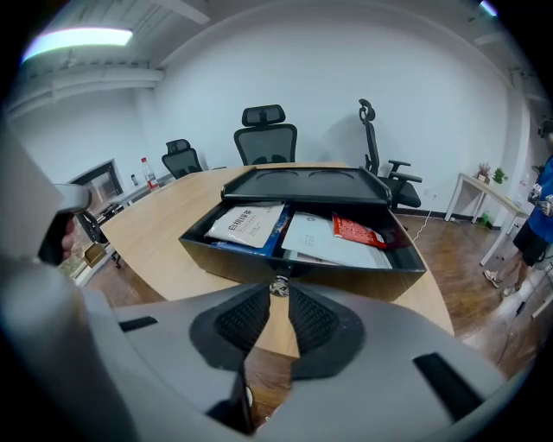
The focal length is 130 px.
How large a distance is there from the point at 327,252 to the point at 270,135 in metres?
1.14

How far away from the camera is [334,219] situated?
167mm

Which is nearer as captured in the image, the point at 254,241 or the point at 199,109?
the point at 254,241

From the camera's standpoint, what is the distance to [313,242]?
0.14 m

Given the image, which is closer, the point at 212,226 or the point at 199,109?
the point at 212,226

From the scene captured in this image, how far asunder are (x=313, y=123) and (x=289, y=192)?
144.9cm

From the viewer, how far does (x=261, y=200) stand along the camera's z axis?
0.19 meters

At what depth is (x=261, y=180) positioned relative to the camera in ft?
0.80

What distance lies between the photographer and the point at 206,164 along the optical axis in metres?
1.80

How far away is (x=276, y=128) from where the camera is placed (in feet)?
3.21

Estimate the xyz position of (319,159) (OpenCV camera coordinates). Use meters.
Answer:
(0.471, -0.684, 1.390)

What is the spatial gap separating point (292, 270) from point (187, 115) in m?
2.48

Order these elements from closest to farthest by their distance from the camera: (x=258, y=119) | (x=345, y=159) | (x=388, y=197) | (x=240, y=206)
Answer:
(x=388, y=197), (x=240, y=206), (x=258, y=119), (x=345, y=159)

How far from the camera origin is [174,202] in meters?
0.42

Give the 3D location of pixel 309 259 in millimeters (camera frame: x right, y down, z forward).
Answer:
(34, 44, 135)

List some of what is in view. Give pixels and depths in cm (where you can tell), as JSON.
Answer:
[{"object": "drawer", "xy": [303, 238], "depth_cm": 14.7}, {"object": "small metal knob", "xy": [278, 287]}]

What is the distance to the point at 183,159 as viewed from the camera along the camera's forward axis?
4.559 ft

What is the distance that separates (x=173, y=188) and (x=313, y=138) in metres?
1.39
